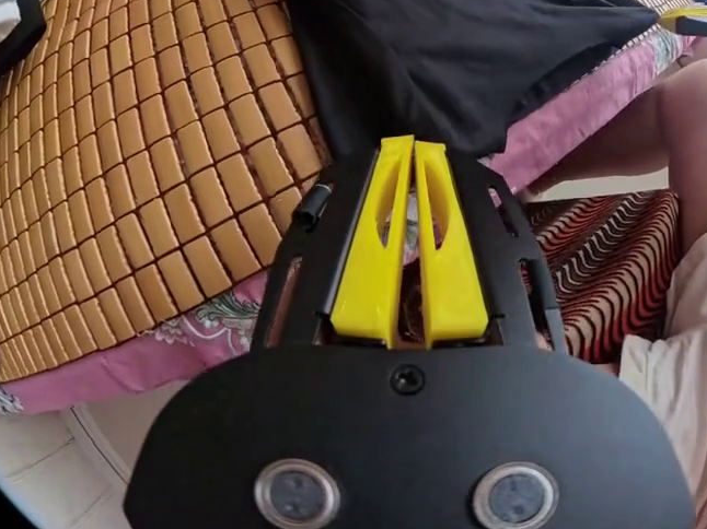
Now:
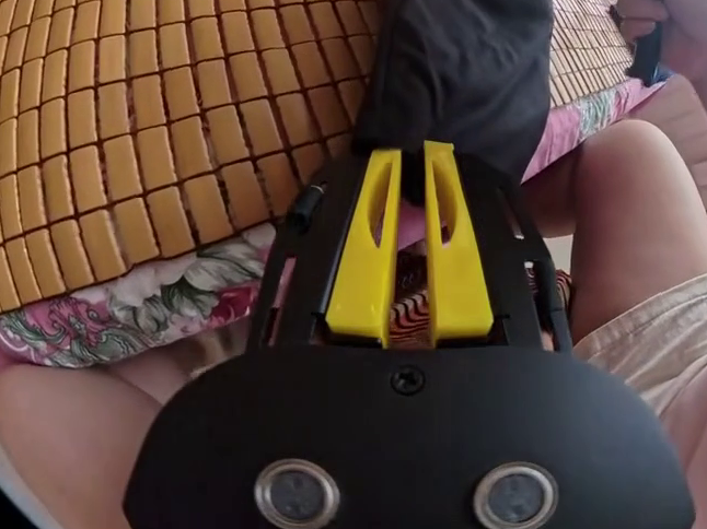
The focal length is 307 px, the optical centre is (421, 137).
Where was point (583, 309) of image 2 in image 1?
[694, 218]
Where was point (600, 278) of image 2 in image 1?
[698, 194]
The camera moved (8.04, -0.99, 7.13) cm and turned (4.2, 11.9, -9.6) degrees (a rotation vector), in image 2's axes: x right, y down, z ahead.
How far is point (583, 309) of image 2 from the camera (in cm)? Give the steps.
In image 1: (694, 218)
Lens distortion: too large to triangulate
Depth ≈ 32.2 cm
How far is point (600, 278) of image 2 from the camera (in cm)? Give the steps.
In image 1: (698, 194)
Lens distortion: too large to triangulate
Depth ≈ 33.3 cm
